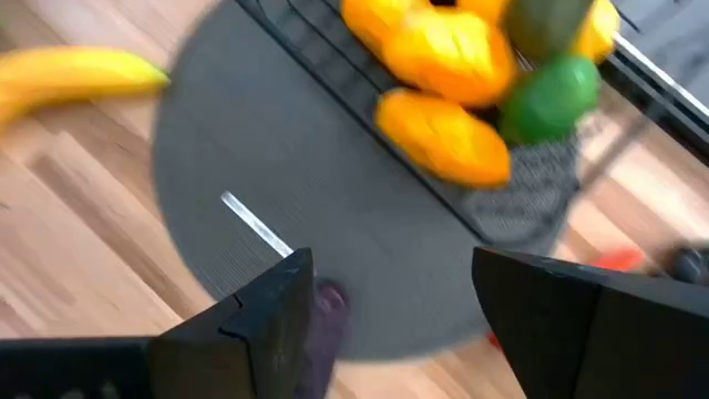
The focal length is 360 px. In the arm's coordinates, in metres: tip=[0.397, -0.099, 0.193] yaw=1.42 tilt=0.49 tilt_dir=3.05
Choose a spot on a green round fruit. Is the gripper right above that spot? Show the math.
Green round fruit: at (555, 94)
Spot straight below the gripper: (382, 253)
Error right in the image: about 0.112 m
Error up in the image: about 0.104 m
Image right, in the arm's axes = (cos(yaw), sin(yaw)) = (cos(1.42), sin(1.42)) = (0.150, 0.989)
Image up, in the arm's axes = (-sin(yaw), cos(yaw)) = (-0.989, 0.150)
Move = error right * image right + error up * image up = 0.112 * (0.150, 0.989) + 0.104 * (-0.989, 0.150) = (-0.086, 0.126) m
Goal = tip + move = (0.397, -0.099) + (-0.086, 0.126) = (0.311, 0.027) m
Length of the move = sqrt((-0.086)^2 + 0.126^2) = 0.153 m
Lined up (within 0.02 m)? 0.153 >= 0.02, so no
